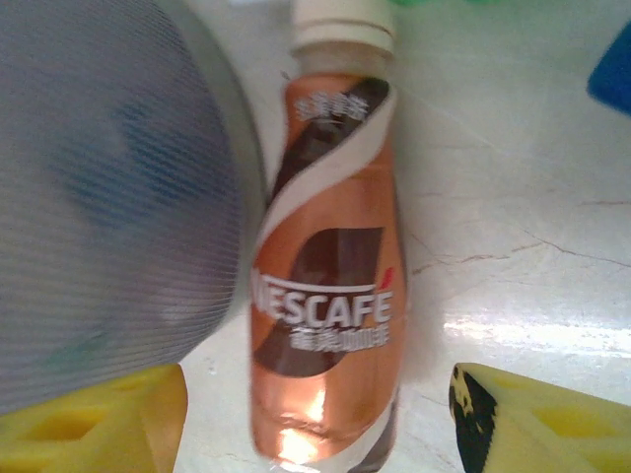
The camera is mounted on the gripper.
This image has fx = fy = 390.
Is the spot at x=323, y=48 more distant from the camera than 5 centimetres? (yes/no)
yes
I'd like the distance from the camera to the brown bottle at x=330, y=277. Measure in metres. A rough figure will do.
0.11 metres
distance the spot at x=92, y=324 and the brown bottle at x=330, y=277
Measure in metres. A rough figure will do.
0.08 metres
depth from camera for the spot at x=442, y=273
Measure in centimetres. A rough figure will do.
15 centimetres
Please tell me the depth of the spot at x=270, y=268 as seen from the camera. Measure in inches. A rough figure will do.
5 inches
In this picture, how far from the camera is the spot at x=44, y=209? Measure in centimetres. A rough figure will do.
11 centimetres
